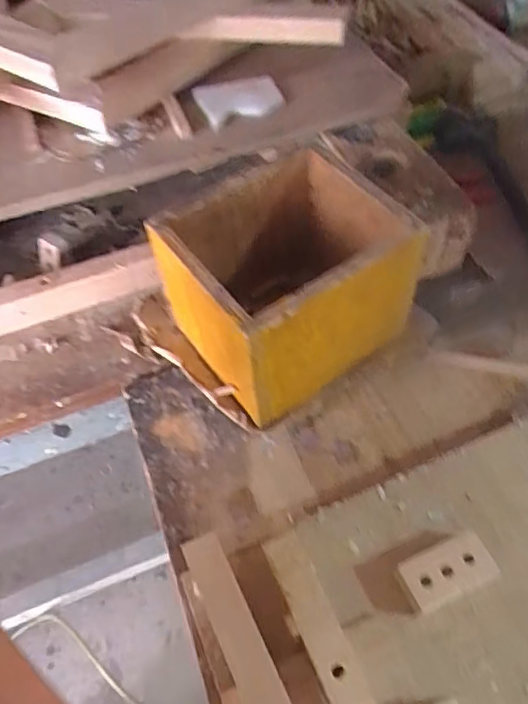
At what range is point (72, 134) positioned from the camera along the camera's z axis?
0.728 metres

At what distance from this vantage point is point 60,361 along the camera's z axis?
691 millimetres

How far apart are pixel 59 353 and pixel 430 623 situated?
50.7 cm

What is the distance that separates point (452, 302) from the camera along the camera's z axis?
0.734 metres

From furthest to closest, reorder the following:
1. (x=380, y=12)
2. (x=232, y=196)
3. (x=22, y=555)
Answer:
(x=22, y=555), (x=380, y=12), (x=232, y=196)

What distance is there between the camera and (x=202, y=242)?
601mm

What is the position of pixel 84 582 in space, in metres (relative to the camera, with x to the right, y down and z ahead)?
(-0.369, 0.474, 1.154)

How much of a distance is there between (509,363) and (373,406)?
16.0cm

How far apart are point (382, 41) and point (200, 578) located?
102.5 cm

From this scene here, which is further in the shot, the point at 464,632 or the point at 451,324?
the point at 451,324

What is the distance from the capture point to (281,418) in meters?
0.607

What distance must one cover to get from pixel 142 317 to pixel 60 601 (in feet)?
2.460

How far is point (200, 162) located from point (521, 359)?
468 millimetres

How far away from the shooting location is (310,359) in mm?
552

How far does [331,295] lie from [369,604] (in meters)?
0.265

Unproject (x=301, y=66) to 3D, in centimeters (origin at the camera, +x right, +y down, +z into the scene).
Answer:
(5.3, -40.7, 79.9)

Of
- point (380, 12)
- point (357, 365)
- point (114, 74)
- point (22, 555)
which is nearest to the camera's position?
point (357, 365)

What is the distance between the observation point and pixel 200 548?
1.512 feet

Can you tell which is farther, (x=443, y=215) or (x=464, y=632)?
(x=443, y=215)

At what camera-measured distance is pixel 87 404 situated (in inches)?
26.28

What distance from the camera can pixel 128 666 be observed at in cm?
119.6

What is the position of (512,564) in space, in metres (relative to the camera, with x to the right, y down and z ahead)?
(0.217, 0.186, 0.490)

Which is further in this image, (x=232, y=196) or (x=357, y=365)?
(x=357, y=365)
